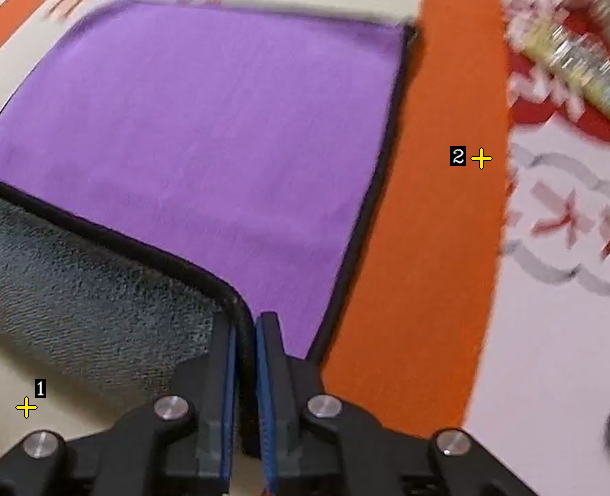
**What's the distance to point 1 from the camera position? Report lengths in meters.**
0.183

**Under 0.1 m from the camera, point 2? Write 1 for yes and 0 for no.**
0

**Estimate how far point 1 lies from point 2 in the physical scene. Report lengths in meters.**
0.308

